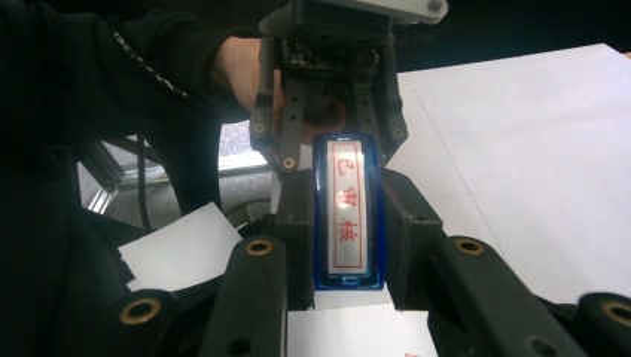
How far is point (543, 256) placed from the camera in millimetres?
263

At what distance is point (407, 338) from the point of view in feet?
0.764

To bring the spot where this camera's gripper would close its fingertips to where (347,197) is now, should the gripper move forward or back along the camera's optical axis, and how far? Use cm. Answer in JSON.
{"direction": "back", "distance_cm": 1.8}

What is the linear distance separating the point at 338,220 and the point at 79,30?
30.0 cm

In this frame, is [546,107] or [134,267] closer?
[134,267]

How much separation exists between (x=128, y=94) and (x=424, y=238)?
29.9 cm

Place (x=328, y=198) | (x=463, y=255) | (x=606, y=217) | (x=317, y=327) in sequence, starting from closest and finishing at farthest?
1. (x=463, y=255)
2. (x=328, y=198)
3. (x=317, y=327)
4. (x=606, y=217)

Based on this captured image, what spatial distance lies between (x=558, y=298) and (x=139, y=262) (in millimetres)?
357

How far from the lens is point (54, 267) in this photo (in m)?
0.249

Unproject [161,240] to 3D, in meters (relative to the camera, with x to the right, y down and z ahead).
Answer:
(-0.157, 0.064, 0.330)

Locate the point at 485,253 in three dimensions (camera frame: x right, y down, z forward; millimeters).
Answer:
(36, 16, 67)

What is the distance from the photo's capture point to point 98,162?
1355mm

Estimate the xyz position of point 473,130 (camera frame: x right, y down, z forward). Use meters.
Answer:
(0.188, -0.057, 0.381)

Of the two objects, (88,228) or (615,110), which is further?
(615,110)

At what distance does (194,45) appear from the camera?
0.255 metres

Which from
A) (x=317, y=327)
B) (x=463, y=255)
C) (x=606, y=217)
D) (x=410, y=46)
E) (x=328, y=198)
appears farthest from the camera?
(x=410, y=46)

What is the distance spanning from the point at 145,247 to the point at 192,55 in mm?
193

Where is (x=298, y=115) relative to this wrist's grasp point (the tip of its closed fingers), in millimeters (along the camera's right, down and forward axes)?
(-17, -38, 49)

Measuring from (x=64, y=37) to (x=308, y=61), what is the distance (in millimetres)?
237

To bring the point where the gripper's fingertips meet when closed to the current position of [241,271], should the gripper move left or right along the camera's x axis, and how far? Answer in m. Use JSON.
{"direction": "left", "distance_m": 0.023}

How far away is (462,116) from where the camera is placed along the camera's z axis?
401mm

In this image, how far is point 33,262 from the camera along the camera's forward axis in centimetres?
23.4

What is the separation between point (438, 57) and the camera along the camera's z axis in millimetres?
1131

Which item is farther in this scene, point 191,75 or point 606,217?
point 606,217

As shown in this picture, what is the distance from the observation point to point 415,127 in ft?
1.303

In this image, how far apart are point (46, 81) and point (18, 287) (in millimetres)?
167

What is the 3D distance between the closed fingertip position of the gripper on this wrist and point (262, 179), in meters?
1.290
